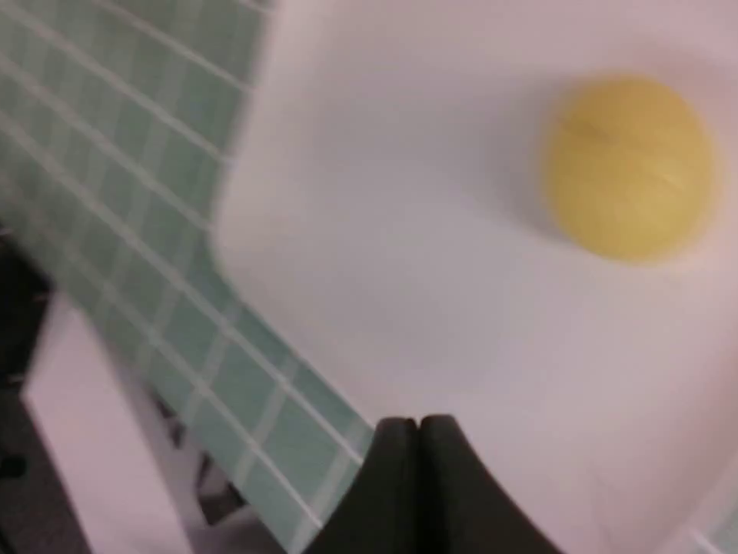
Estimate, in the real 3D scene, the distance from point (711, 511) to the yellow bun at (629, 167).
My estimate is 4.8 inches.
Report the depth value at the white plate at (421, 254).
Roughly 12.5 inches from the viewpoint.
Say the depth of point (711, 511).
It's roughly 9.4 inches from the lens.
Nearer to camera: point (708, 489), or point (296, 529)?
point (708, 489)
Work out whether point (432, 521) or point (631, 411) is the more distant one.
Point (631, 411).
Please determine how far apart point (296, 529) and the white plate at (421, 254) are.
approx 6.3 inches
